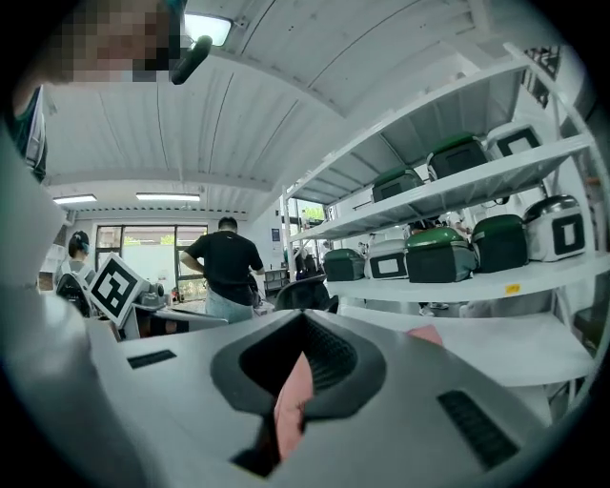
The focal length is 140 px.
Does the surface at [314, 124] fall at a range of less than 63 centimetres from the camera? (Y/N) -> N.
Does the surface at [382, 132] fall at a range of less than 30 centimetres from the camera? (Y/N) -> N.
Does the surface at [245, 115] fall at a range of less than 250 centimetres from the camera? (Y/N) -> Y.
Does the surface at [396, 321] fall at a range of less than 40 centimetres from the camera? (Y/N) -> N.
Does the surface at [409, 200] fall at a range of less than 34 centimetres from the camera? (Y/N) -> N.
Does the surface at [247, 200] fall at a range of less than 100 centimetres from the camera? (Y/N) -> N.
